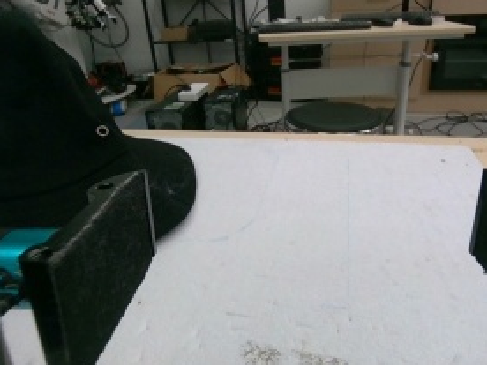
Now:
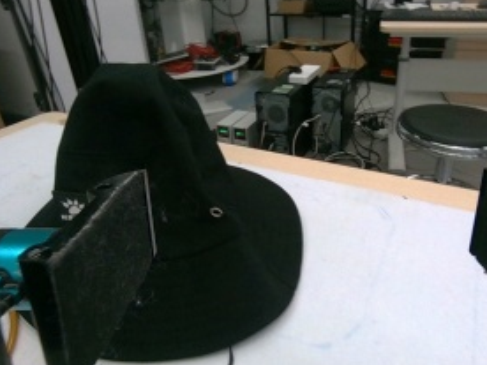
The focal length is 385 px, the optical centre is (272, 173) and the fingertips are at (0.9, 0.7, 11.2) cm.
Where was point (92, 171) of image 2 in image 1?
out of view
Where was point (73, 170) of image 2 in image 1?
out of view
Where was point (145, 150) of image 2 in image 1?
[21, 90]
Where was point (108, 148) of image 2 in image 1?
out of view
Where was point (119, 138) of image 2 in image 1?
out of view
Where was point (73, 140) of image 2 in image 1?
out of view
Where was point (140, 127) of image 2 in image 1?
[12, 64]
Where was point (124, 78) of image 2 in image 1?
out of view
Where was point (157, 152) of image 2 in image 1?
[34, 90]
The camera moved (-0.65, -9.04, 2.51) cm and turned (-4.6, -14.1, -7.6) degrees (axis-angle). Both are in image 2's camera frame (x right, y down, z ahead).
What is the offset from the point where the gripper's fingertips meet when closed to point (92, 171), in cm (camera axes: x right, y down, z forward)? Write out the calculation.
Match in image 1: out of view, so can't triangulate
Depth by eye ≈ 28.5 cm
Right of the camera = (x - centre x) * depth / focal length = (92 - 272) * 28.5 / 385 = -13.3 cm
Down from the camera = (y - centre y) * depth / focal length = (171 - 173) * 28.5 / 385 = -0.1 cm
Offset = (right, down, depth) - fingertips = (-13.3, -0.1, 28.5) - (0.9, 0.7, 11.2) = (-14.2, -0.8, 17.3) cm
Would closing now pinch that exact spot? no
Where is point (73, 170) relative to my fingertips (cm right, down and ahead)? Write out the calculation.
Match in image 1: out of view, so can't triangulate
Depth by eye ≈ 28.2 cm
Right of the camera = (x - centre x) * depth / focal length = (73 - 272) * 28.2 / 385 = -14.6 cm
Down from the camera = (y - centre y) * depth / focal length = (170 - 173) * 28.2 / 385 = -0.2 cm
Offset = (right, down, depth) - fingertips = (-14.6, -0.2, 28.2) - (0.9, 0.7, 11.2) = (-15.5, -0.9, 17.0) cm
Would closing now pinch that exact spot? no
